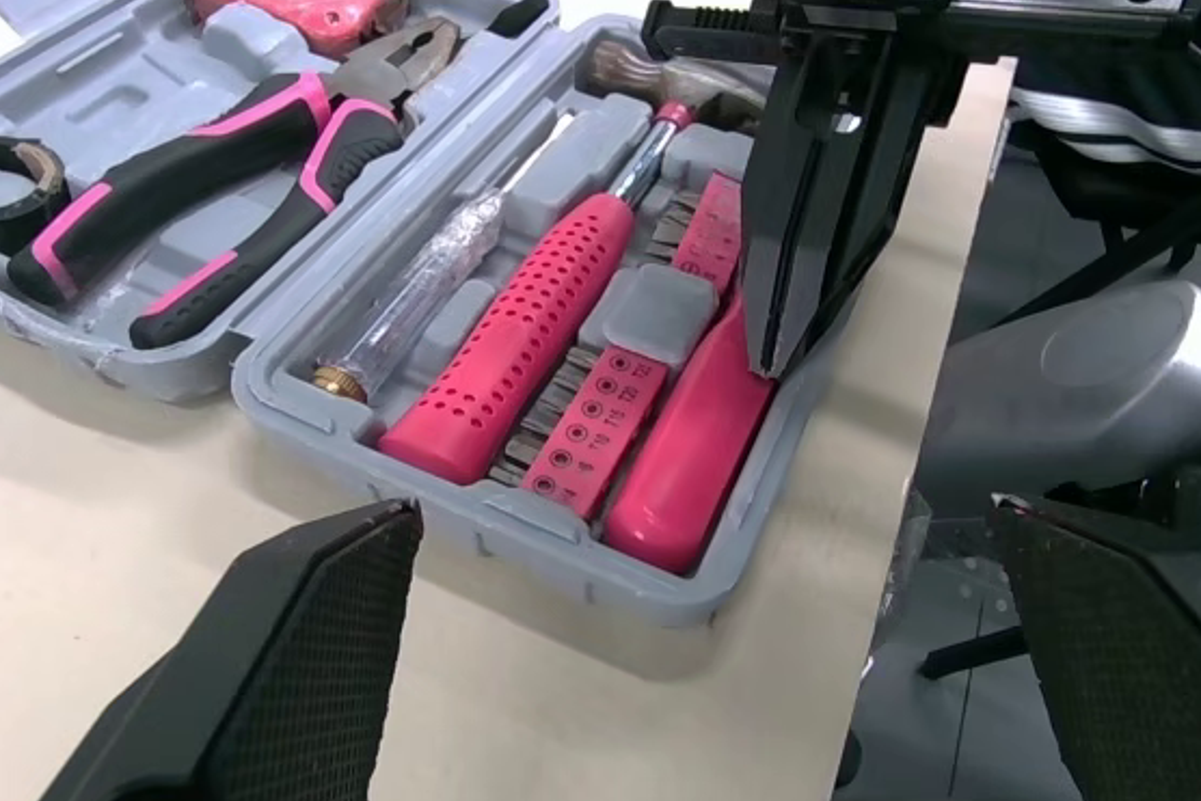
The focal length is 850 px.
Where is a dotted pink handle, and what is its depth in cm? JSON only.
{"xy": [454, 430], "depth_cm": 18.2}
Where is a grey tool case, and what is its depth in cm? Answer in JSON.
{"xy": [113, 80], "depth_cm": 25.2}
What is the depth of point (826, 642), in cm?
18.1
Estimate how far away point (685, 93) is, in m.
0.274
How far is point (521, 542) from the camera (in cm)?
16.7
